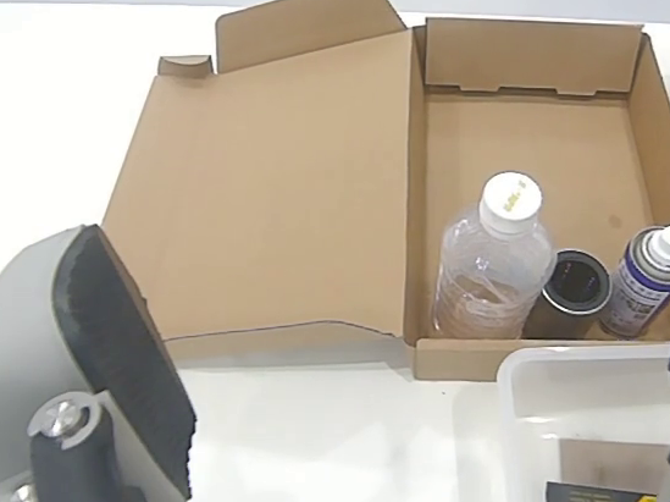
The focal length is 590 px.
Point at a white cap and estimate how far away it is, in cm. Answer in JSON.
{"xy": [511, 197], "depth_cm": 29.8}
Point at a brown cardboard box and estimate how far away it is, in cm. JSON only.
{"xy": [289, 188], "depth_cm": 47.6}
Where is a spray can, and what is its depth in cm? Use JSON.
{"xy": [658, 264], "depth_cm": 37.0}
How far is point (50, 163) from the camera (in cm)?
54.1
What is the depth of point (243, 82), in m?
0.57
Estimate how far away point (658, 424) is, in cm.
41.3
